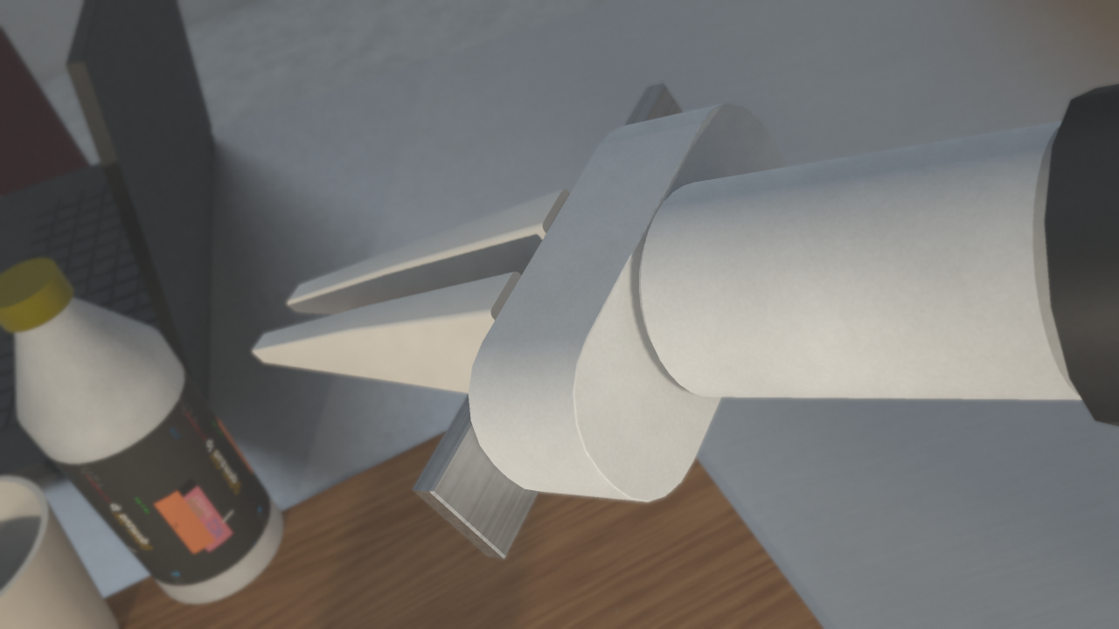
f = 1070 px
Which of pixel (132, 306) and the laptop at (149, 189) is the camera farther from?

Pixel (132, 306).

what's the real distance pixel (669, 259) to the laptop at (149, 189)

Approximately 17.8 inches.

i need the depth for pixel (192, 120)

Approximately 30.4 inches.

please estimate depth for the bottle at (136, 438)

Approximately 17.5 inches.

